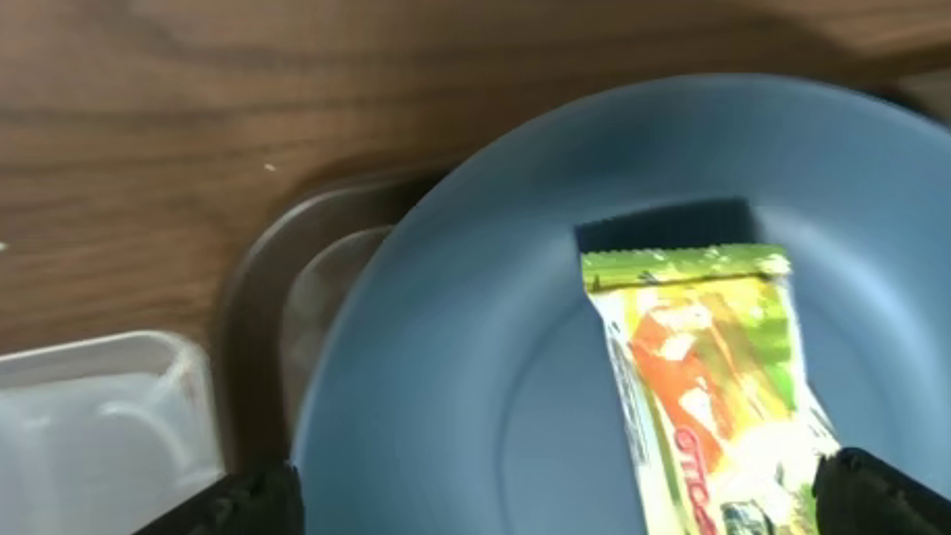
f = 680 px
A gripper heading camera-left to come level with the yellow-green snack wrapper halts here. Which error is this, stopped short or overshot? overshot
Which side of the photo is the yellow-green snack wrapper not on, right or left? left
